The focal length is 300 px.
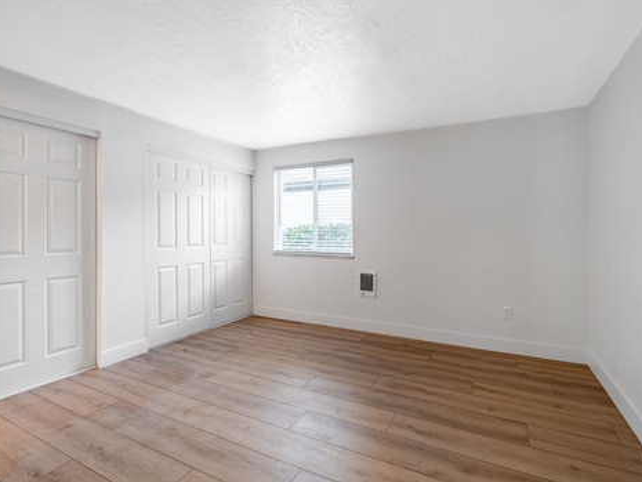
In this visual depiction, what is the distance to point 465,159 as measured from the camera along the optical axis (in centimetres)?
304

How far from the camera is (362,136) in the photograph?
3.64m

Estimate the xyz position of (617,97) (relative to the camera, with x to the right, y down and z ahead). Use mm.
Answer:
(2132, -1026, 1789)

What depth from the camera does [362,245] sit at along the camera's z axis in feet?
12.3

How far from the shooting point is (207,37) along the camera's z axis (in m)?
1.86

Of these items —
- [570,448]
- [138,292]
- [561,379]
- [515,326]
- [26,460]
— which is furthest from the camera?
[138,292]

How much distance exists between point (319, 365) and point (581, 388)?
2.19 metres

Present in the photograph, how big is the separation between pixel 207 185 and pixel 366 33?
292cm

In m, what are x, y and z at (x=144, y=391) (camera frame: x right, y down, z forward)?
(-1.33, 1.17, 2.65)

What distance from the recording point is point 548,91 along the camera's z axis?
2218 millimetres

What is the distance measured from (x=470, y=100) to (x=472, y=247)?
1503mm

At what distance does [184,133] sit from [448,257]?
3.36 metres

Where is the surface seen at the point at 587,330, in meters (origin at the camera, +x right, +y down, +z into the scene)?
(2.54, 0.84, 2.53)

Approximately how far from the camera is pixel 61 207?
2921 mm

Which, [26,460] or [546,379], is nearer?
[26,460]

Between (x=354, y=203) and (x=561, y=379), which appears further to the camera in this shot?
(x=354, y=203)

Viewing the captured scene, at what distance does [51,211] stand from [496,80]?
3.82 m

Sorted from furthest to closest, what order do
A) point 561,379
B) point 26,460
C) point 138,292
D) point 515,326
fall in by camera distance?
point 138,292 → point 515,326 → point 561,379 → point 26,460

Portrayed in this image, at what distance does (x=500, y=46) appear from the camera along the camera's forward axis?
1686 mm

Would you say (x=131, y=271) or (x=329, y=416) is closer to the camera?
(x=329, y=416)

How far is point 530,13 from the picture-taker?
54.9 inches

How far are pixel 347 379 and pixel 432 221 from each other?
1874 mm

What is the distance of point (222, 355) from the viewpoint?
3.28 m
